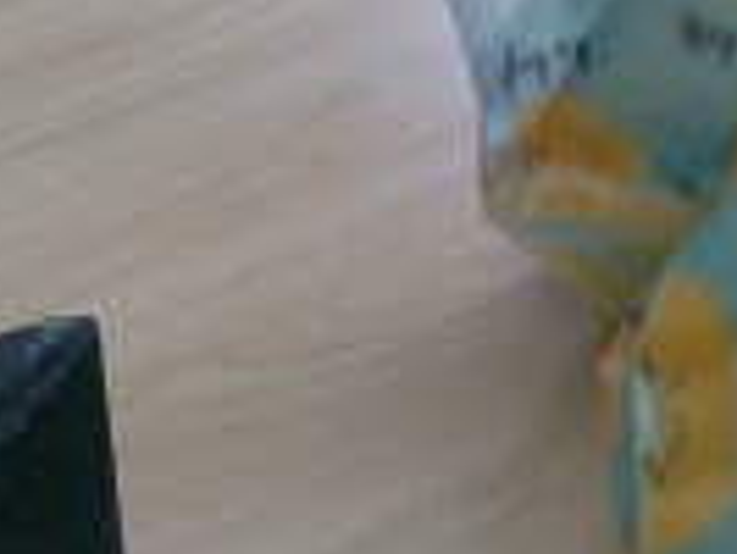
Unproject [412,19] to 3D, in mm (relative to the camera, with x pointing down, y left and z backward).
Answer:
(-83, -16, -393)

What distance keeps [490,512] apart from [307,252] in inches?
3.69

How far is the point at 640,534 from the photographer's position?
0.628 ft

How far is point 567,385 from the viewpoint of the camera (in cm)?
29.4

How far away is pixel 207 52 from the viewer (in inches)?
15.25

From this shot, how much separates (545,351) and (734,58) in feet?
0.401

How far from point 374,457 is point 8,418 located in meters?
0.207

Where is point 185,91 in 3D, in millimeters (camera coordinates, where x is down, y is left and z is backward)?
(-56, 54, -376)

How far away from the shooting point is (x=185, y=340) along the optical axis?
31.3 cm

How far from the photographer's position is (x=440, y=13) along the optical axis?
39.4 centimetres

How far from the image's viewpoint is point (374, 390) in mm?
298

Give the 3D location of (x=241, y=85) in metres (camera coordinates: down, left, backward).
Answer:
(-0.058, 0.037, -0.376)

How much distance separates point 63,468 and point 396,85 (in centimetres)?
29.4

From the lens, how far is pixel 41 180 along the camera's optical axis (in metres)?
0.354

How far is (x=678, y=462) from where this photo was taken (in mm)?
189

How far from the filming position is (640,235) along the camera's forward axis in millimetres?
222

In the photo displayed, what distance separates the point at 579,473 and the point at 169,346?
0.109 metres
